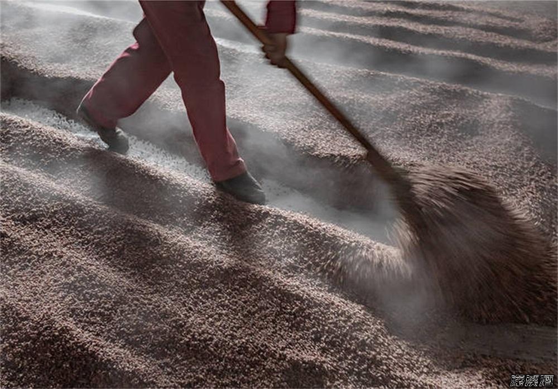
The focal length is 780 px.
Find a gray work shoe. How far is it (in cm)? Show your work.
Pixel: (105, 132)
Edge pixels: (77, 109), (127, 150)
Span in the image = sqrt((127 - 77)^2 + (150 - 109)^2) = 65 px
Physical span: about 27.0 cm
Depth = focal length * physical span / span in the image = 780 * 27.0 / 65 = 324.0 cm
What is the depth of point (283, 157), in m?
3.29
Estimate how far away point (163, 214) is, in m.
2.93
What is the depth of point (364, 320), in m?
2.61
